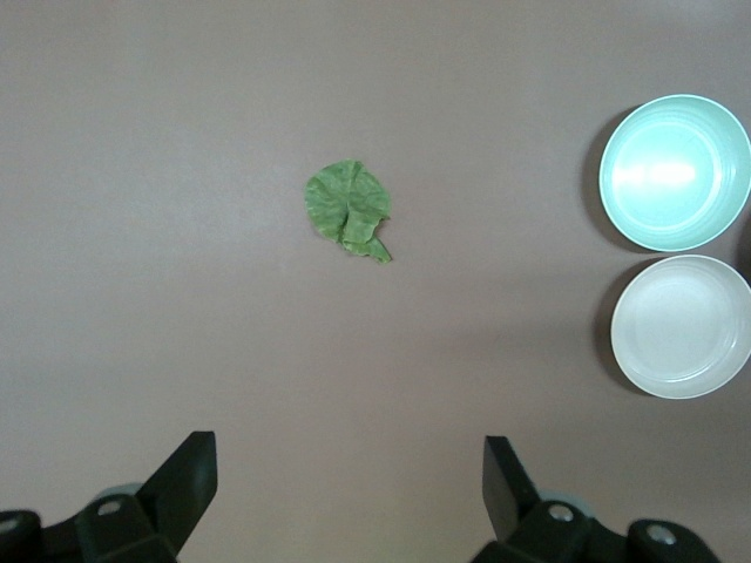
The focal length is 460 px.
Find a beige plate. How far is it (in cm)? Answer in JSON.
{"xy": [681, 326], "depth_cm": 62.5}
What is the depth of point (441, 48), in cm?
58.8
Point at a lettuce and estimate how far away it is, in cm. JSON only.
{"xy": [347, 210], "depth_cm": 60.7}
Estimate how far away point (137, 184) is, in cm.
60.9
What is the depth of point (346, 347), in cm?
63.8
